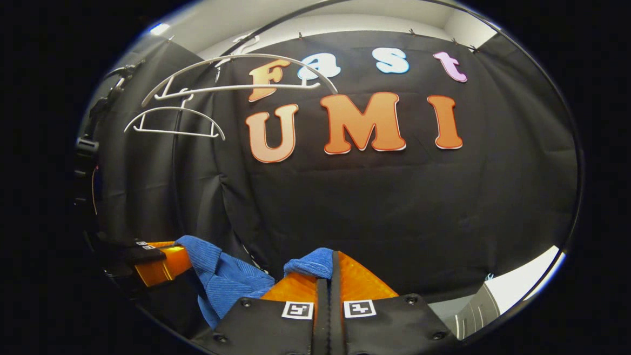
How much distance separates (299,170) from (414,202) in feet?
1.910

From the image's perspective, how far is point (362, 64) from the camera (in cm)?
73.0

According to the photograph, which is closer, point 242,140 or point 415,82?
point 415,82

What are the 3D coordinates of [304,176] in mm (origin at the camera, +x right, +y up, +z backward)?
(-54, 3, -834)

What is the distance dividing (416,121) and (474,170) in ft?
1.397

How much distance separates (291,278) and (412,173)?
76.4cm

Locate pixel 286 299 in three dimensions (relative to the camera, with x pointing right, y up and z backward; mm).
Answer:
(-18, -79, -75)

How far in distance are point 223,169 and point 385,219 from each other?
0.939 metres

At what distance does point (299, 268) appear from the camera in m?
0.108

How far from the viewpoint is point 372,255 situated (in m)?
0.783

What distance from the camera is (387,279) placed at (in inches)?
30.33

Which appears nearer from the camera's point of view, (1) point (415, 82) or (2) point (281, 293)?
(2) point (281, 293)

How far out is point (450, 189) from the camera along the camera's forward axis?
2.148 ft

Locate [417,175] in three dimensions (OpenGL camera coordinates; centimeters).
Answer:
(46.6, 1.3, -69.8)

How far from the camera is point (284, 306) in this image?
0.064m

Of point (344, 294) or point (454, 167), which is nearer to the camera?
point (344, 294)

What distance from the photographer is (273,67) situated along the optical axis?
33.49 inches

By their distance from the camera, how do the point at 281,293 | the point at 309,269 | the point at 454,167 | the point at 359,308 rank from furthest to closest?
the point at 454,167 → the point at 309,269 → the point at 281,293 → the point at 359,308

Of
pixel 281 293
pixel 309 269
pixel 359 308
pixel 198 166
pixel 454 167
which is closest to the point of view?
pixel 359 308

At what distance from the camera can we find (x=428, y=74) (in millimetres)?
631

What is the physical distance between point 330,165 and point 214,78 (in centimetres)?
118.8

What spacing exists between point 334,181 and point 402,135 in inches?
15.81

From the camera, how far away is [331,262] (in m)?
0.120
